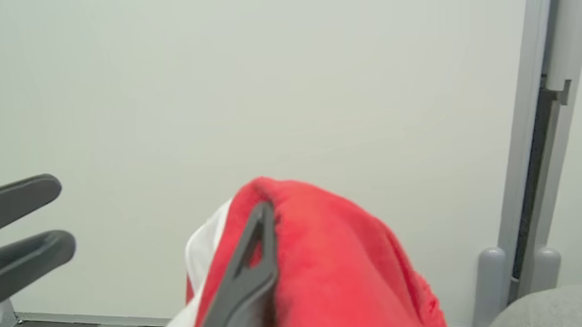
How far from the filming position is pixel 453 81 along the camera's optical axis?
586 mm

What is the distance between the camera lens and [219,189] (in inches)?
27.14

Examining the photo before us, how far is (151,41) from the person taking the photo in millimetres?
624

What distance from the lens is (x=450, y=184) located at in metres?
0.635

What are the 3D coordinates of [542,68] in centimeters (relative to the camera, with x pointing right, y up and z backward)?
(34.4, 13.1, -57.7)

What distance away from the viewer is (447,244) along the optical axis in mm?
669

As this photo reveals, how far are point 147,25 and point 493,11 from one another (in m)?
0.476

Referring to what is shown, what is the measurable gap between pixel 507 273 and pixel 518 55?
347mm

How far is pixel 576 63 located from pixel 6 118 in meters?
0.877

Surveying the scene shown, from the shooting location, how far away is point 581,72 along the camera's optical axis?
557mm

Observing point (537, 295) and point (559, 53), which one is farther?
point (559, 53)

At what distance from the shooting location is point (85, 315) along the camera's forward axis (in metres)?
0.828

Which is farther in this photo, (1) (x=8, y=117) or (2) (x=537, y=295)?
(1) (x=8, y=117)

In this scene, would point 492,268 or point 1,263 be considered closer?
point 1,263

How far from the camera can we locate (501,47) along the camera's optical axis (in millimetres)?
563

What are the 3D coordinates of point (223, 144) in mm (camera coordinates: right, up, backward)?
(-109, 29, -663)

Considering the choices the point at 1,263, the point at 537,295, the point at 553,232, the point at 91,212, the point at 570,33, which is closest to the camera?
the point at 1,263

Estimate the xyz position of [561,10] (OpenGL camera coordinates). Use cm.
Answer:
(34.8, 19.7, -54.4)

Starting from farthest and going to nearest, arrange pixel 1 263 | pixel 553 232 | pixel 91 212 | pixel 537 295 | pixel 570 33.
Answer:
pixel 91 212 > pixel 553 232 > pixel 570 33 > pixel 537 295 > pixel 1 263

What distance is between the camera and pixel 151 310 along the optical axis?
0.799 meters

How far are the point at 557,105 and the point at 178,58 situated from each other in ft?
1.786

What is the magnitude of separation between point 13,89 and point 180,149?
0.295 metres

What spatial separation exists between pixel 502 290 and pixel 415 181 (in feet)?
0.824
